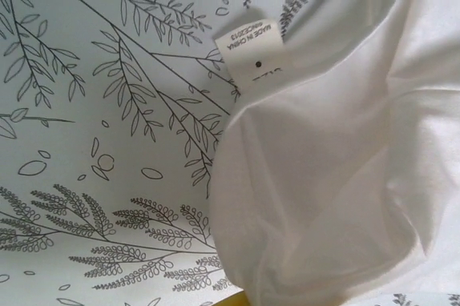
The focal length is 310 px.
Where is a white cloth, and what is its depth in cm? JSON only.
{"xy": [361, 184], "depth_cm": 12.9}
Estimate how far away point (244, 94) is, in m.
0.126
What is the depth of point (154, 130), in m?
0.118
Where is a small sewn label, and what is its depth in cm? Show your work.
Position in the image: (252, 50)
Endpoints: (242, 25), (268, 78)
Size in pixels = √((268 - 242)² + (78 - 25)²) = 59 px
Physical size ≈ 2.3 cm
Distance from the camera = focal length · physical size / size in pixels = 310 · 2.3 / 59 = 12.1 cm
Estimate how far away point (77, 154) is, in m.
0.111
